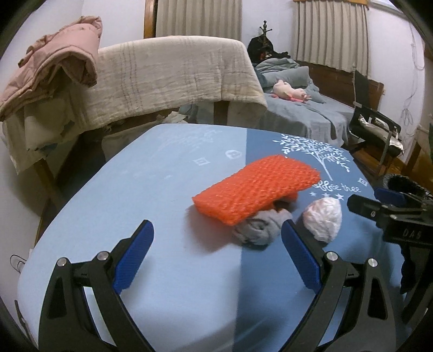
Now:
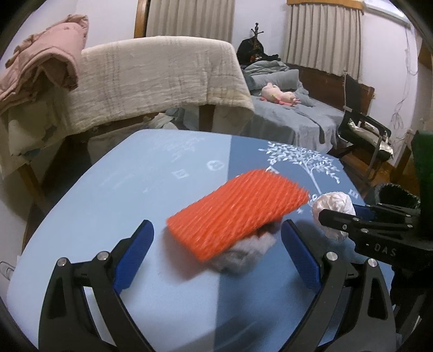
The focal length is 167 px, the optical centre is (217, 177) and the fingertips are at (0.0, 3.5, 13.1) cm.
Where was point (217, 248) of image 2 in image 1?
[243, 213]
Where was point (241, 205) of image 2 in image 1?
[261, 180]
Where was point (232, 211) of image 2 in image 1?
[253, 184]
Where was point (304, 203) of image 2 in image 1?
[316, 182]
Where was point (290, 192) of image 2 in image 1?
[303, 171]
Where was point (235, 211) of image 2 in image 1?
[257, 184]
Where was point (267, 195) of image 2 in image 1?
[284, 173]
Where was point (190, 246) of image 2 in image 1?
[218, 212]
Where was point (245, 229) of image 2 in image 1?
[266, 199]
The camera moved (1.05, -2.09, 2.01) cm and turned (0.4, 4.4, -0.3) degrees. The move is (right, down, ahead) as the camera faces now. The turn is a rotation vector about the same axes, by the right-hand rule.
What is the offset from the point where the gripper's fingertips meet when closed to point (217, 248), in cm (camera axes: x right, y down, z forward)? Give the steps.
Match in image 1: (243, 213)
Lens distortion: too large to triangulate
Depth ≈ 11.3 cm
Right of the camera ≈ 0.0 cm
Down from the camera ≈ 5.1 cm
Offset = (right, down, depth) - fingertips = (0.0, 5.1, 11.3) - (0.0, 3.5, 13.1) = (0.0, 1.6, -1.8) cm
Between the fingers? maybe
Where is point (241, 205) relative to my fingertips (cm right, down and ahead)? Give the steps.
Match in image 1: (261, 180)
Lens distortion: small
With the camera's turn undone = (261, 180) rotated by (-0.4, -4.4, 0.3) degrees = (248, 181)
Disparity in y = 181 - 205 = -24 px
Pixels from centre = 181 - 177 = 4 px
Depth = (focal length * move down - pixels from centre * move ahead) / disparity = (167 * (-2.09) - 4 * 2.01) / (-24) = (-349.03 - 8.04) / (-24) = -357.07 / (-24) = 14.9 cm
Right of the camera = (x - centre x) * depth / focal length = (241 - 217) * 14.9 / 167 = 2.1 cm
Down from the camera = (y - centre y) * depth / focal length = (205 - 177) * 14.9 / 167 = 2.5 cm
Offset = (right, down, depth) - fingertips = (2.1, 2.5, 14.9) - (0.0, 3.5, 13.1) = (2.1, -1.0, 1.8) cm
Between the fingers? no
